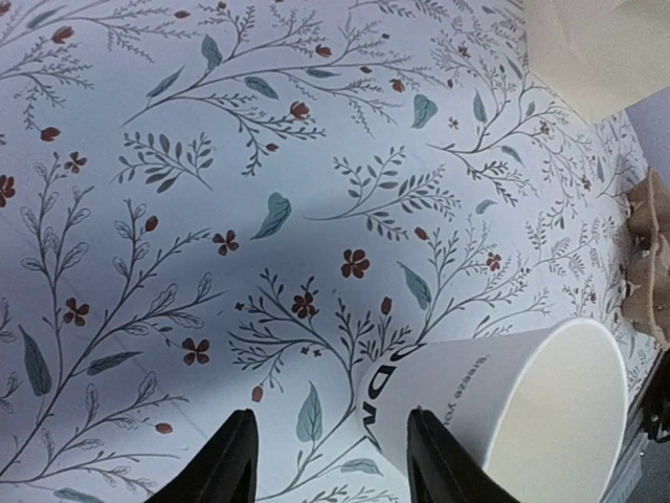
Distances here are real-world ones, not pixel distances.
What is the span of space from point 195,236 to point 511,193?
8.72 inches

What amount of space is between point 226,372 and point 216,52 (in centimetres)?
17.9

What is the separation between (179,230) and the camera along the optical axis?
0.162 meters

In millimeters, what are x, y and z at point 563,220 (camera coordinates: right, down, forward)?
(203, -23, 268)

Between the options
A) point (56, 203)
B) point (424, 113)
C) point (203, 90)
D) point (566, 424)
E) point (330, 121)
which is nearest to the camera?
point (566, 424)

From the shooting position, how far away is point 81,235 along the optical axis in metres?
0.144

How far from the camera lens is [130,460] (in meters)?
0.132

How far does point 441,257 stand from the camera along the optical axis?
212 millimetres

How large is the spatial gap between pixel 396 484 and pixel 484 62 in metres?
0.333

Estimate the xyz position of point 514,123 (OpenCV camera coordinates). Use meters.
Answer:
(0.156, -0.106, 0.267)

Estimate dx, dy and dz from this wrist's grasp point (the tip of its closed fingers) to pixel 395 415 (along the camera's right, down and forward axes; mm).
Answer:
(25, 15, 36)

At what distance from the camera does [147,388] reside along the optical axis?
0.143 metres

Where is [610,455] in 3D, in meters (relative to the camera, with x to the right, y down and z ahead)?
(0.103, 0.077, 0.088)

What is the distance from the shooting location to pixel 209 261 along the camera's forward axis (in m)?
0.165

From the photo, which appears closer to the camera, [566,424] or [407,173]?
[566,424]

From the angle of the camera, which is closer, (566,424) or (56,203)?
(566,424)

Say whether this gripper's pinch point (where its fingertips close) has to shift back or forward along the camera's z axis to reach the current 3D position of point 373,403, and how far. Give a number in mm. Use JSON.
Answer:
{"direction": "forward", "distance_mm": 61}

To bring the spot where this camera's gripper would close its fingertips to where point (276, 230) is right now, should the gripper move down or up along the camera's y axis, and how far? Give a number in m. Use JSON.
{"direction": "up", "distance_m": 0.060}

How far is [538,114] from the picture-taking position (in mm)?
286

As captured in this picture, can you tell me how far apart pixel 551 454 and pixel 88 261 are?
222mm

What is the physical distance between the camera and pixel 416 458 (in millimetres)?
86

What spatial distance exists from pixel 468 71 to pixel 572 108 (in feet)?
0.543

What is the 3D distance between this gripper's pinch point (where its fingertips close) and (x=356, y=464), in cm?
10.2

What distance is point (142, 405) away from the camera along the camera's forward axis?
5.53 inches

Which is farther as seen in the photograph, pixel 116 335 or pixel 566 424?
pixel 116 335

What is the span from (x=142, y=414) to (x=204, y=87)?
0.174m

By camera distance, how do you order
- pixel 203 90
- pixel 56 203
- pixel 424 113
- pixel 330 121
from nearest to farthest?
pixel 56 203
pixel 203 90
pixel 330 121
pixel 424 113
